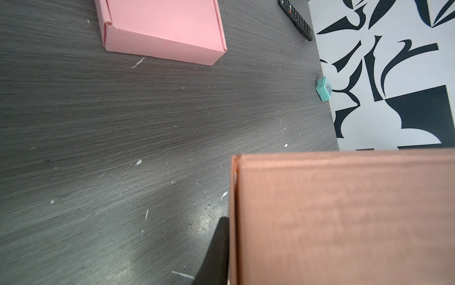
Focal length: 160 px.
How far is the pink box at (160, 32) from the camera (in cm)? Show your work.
Physical span: about 15.5 cm
Edge pixels: (101, 32), (223, 32)
Span in pixels = 223 - 101 = 122 px
Distance from the camera = focal length * physical span / span in pixels = 160 * 15.5 / 122 = 20.3 cm
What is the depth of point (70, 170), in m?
0.151
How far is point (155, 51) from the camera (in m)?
0.204
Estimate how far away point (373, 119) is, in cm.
60.4
